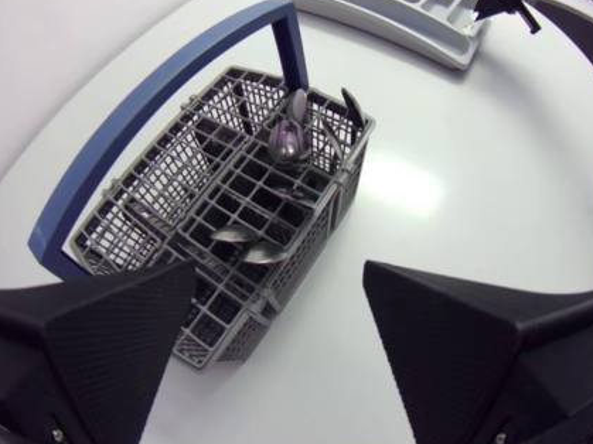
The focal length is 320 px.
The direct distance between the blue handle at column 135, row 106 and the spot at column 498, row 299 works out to 5.8 inches.
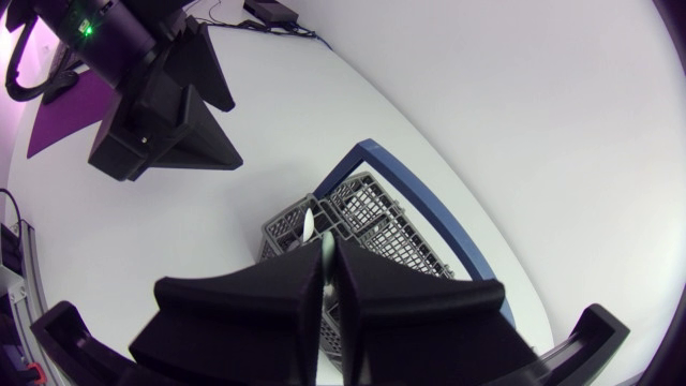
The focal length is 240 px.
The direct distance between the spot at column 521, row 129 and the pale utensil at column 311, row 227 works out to 21.0 inches.
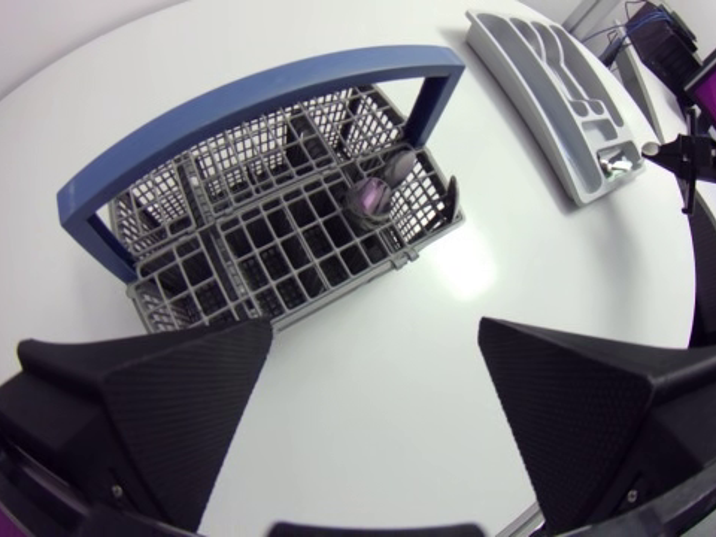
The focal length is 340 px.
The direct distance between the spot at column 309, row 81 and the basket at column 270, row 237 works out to 4.5 inches.
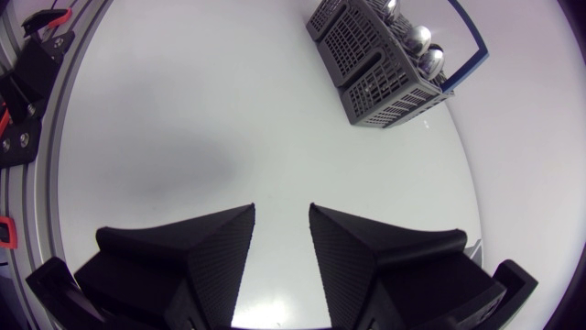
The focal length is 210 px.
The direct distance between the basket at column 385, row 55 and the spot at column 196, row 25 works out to 9.8 inches.
